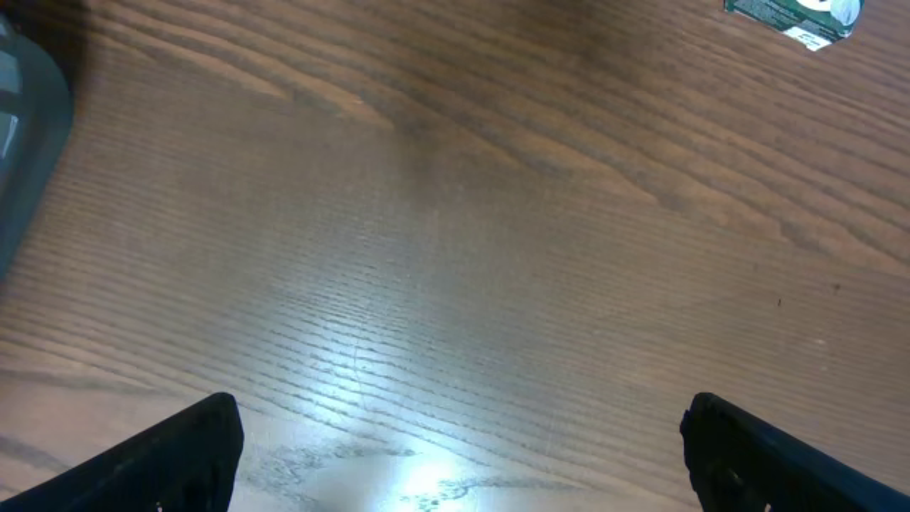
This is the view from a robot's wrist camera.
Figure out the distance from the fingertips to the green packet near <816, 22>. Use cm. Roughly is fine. 30 centimeters
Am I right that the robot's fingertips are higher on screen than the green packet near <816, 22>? no
